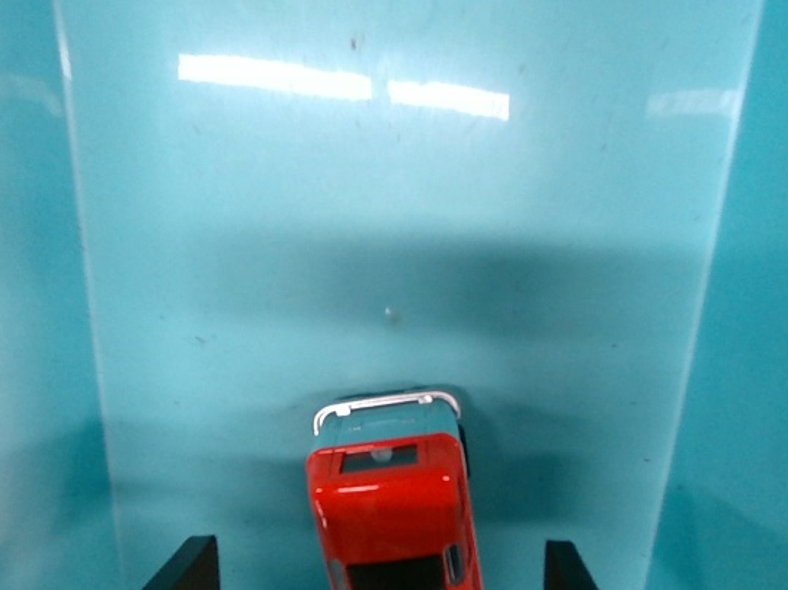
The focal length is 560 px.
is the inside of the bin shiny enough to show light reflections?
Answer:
Yes, there are bright light reflections on its surface.
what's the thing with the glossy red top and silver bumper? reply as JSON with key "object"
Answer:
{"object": "toy vehicle"}
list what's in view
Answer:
A red and teal toy vehicle, a blue-green bin and two dark gripper fingertips.
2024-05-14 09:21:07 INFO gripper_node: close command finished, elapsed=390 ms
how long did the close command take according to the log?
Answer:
The close command took 390 ms.
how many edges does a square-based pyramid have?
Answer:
8 edges
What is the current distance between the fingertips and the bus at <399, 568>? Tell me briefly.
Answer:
0.2 inches away.
